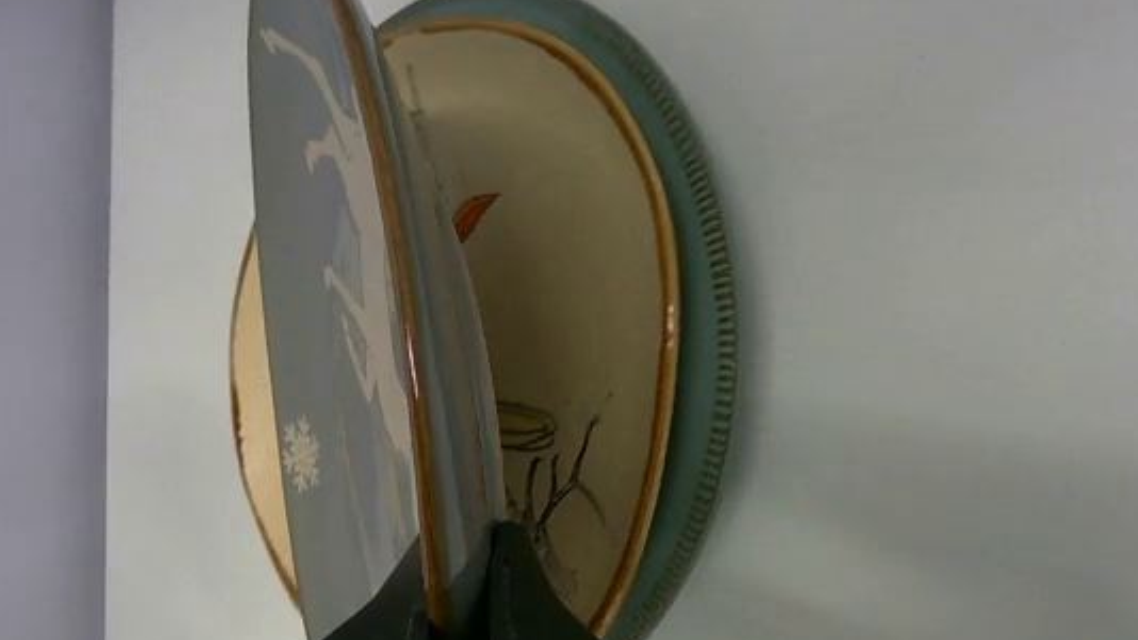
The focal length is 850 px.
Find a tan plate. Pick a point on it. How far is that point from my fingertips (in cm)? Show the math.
Where the fingertips would meet: at (477, 546), depth ≈ 14.9 cm
Tan plate: at (553, 186), depth ≈ 21.1 cm
Forward = object depth − fingertip depth = 21.1 − 14.9 = 6.2 cm
Right of the fingertips ≈ 1.7 cm
Down from the fingertips ≈ -8.2 cm
Distance = √(forward² + right² + down²) = √(6.2² + 1.7² + (-8.2)²) = 10.4 cm
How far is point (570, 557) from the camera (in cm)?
20.6
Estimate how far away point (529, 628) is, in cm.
9.6
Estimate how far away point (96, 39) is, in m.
0.485
